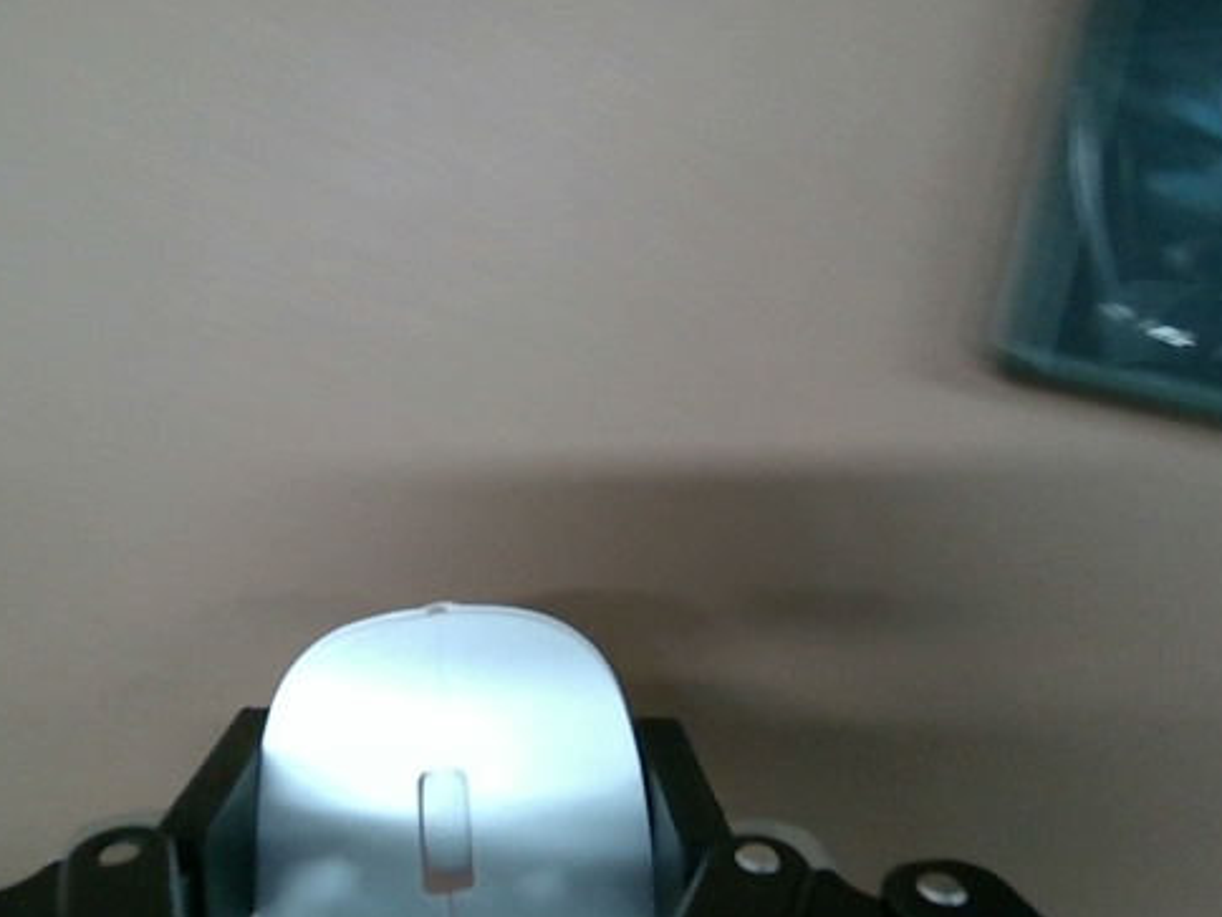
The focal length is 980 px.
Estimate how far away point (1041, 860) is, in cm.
19.4
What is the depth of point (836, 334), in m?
0.191
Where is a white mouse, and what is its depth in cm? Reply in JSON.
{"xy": [453, 829], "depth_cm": 13.2}
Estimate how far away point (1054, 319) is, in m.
0.180
